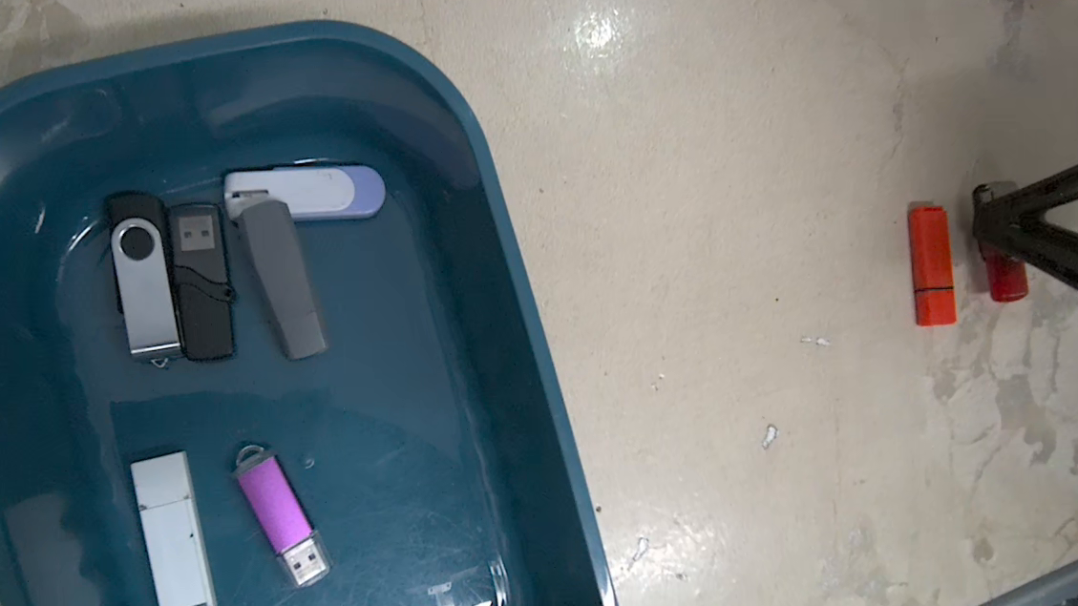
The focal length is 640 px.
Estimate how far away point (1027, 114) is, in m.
0.340
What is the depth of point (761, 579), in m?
0.294
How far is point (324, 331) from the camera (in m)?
0.243
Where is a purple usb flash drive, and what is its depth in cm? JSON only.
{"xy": [258, 470], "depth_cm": 23.6}
